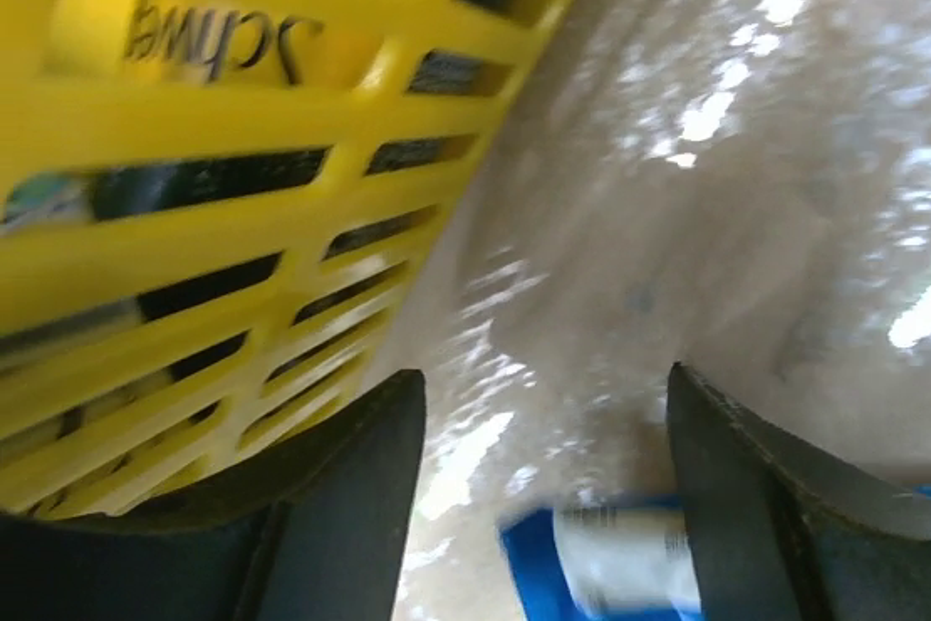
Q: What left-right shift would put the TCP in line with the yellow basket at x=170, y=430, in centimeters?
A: 5.6 to the left
